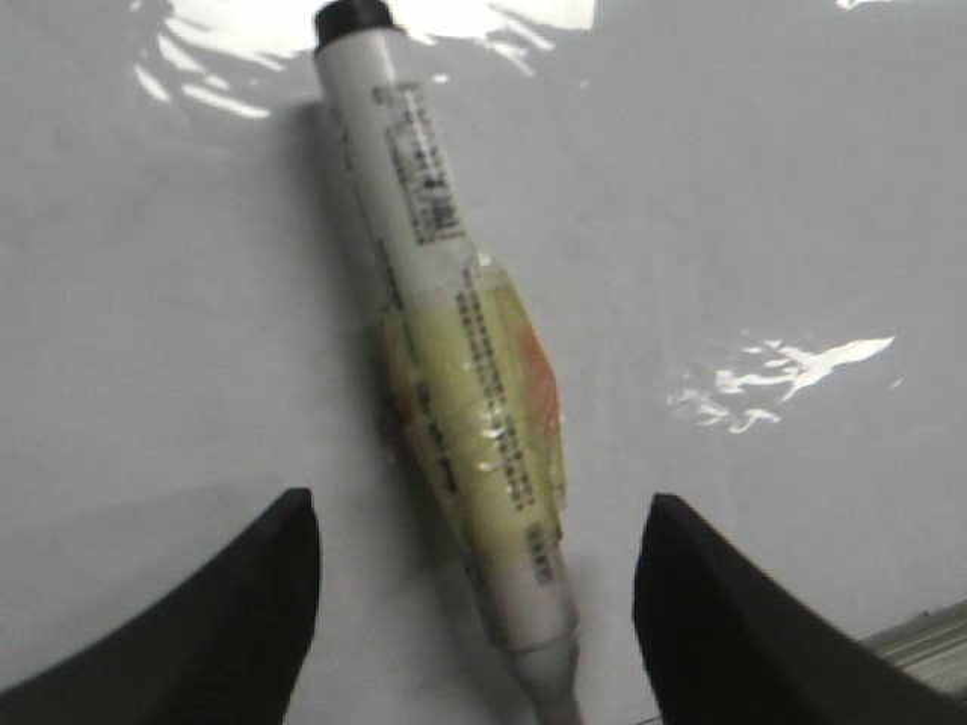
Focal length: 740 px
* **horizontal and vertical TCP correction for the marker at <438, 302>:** 0.6 cm left, then 3.8 cm up
